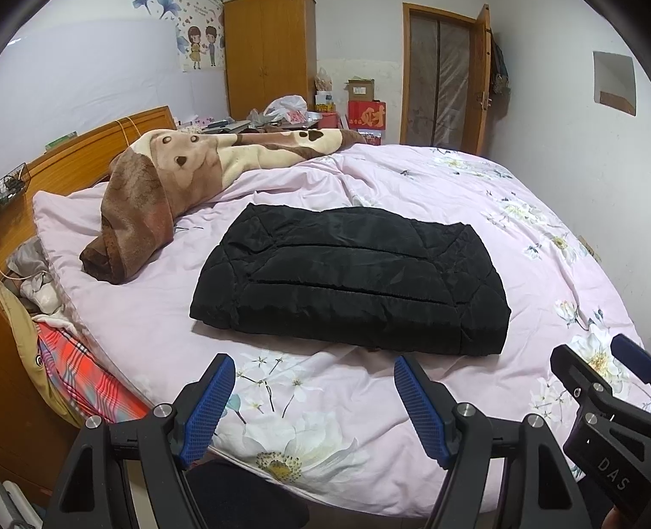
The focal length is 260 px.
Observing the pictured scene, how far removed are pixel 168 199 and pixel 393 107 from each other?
2.733 metres

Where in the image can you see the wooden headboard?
(89, 158)

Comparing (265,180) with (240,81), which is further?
(240,81)

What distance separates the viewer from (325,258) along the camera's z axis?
0.420m

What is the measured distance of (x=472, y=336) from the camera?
0.331m

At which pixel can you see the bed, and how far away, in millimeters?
[533, 244], 612 millimeters

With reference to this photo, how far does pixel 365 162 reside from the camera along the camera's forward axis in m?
1.062

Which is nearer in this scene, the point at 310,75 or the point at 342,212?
the point at 342,212

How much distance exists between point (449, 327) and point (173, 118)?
215.4 centimetres

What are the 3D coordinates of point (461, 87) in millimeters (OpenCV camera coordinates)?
(1695, -2244, 2414)

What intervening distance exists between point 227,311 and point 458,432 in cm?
37.6

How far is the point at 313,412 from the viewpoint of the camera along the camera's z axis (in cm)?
29.3

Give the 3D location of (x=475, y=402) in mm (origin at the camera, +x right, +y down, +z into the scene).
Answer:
(230, 202, 312)

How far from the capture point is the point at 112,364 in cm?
32.1

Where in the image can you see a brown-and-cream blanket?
(161, 193)

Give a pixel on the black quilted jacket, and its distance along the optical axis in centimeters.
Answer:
[354,282], 38.6 centimeters

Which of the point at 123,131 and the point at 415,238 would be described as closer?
the point at 415,238

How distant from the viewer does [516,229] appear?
68.8 cm

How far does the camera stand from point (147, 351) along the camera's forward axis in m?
0.359

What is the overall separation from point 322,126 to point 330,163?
1813mm

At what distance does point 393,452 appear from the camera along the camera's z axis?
25.5 cm
